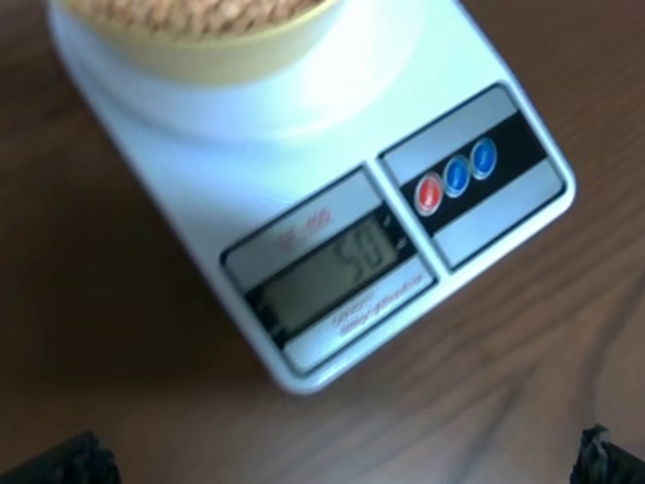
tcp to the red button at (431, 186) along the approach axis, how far 5.3 inches
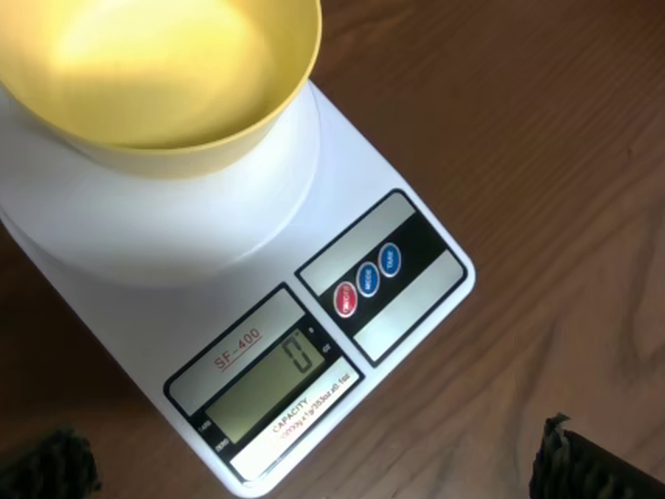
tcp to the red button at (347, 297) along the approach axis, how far 5.1 inches
